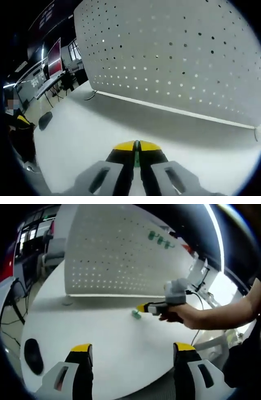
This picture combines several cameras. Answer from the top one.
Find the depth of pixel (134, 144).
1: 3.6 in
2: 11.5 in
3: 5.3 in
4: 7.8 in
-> 1
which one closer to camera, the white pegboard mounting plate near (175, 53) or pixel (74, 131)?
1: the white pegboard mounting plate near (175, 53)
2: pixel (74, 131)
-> 1
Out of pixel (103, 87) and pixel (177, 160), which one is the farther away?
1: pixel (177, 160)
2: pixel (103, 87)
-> 2
